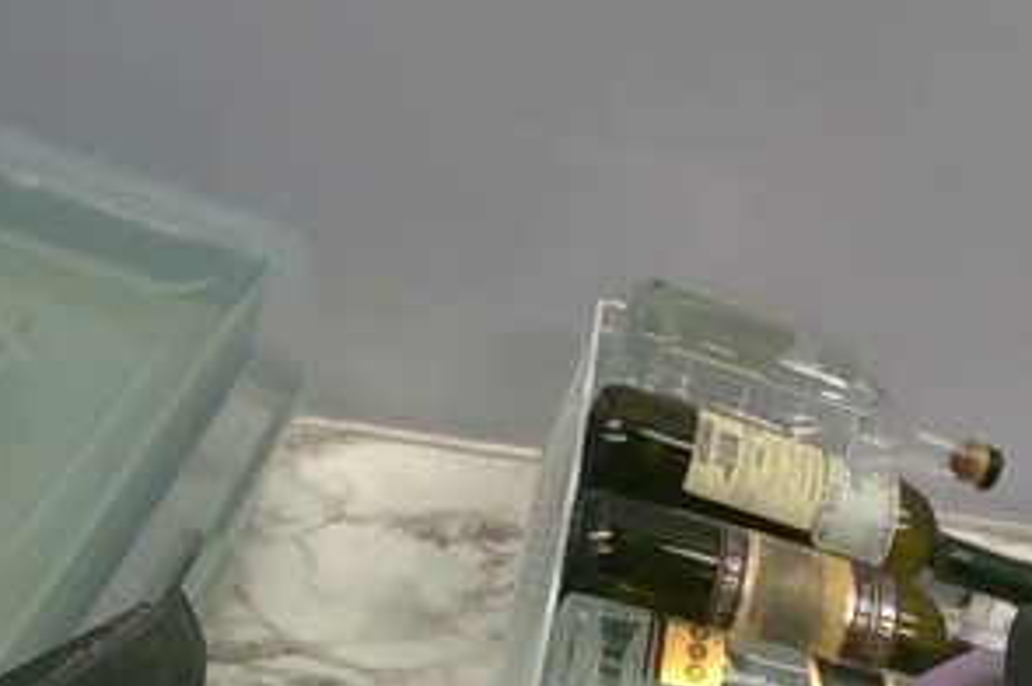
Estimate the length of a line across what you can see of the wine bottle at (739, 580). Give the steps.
Physical size ≈ 20.8 cm
Opposite edges: (570, 536), (949, 636)
Size in pixels = √((949 - 570)² + (636 - 536)²) = 392 px
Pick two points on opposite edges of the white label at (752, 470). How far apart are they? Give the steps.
Physical size ≈ 8.1 cm
Opposite edges: (693, 451), (829, 496)
Size in pixels = √((829 - 693)² + (496 - 451)²) = 143 px
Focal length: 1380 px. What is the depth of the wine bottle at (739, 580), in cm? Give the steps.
Depth = focal length × physical size / size in pixels = 1380 × 20.8 / 392 = 73.2 cm
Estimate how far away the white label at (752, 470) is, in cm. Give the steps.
Depth = focal length × physical size / size in pixels = 1380 × 8.1 / 143 = 78.2 cm
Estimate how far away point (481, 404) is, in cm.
95.8
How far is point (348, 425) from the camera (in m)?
0.94
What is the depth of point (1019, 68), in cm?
84.4
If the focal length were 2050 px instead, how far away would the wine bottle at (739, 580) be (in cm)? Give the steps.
Depth = focal length × physical size / size in pixels = 2050 × 20.8 / 392 = 108.8 cm
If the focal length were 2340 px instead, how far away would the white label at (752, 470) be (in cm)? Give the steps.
Depth = focal length × physical size / size in pixels = 2340 × 8.1 / 143 = 132.5 cm
